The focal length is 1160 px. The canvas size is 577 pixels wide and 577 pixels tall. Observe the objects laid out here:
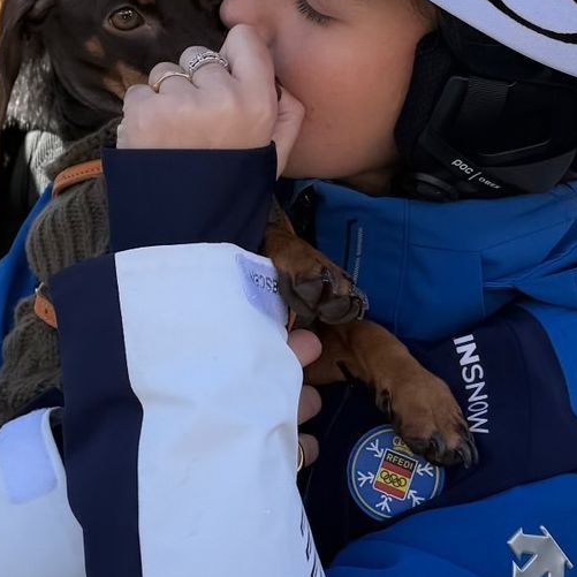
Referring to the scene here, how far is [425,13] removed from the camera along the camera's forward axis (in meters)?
1.53

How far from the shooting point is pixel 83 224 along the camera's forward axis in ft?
5.41

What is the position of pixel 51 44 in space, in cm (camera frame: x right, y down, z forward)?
(-48, -49, 231)

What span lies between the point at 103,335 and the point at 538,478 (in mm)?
558

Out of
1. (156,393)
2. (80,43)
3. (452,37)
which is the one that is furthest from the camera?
(80,43)

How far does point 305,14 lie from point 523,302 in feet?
1.58

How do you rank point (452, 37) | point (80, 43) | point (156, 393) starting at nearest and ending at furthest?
point (156, 393), point (452, 37), point (80, 43)

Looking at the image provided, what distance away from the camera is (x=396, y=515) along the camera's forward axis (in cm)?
146

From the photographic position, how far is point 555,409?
1421mm

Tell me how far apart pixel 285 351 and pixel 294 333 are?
332 millimetres

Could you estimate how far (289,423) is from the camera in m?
1.22

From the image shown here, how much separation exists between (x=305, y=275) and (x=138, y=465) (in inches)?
20.4

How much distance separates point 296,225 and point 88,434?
2.36ft

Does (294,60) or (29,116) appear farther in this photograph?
(29,116)

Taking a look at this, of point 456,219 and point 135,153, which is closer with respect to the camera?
point 135,153

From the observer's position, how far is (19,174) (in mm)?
2438

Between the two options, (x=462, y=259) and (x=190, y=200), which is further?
(x=462, y=259)

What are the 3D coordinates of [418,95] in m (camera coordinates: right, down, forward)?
(0.17, -0.25, 1.53)

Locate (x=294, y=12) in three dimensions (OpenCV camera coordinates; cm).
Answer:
(1, -37, 156)

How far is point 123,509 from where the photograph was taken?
1.17m

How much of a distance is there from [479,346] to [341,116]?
13.8 inches

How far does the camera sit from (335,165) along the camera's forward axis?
160 cm

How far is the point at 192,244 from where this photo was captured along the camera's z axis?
4.02 feet
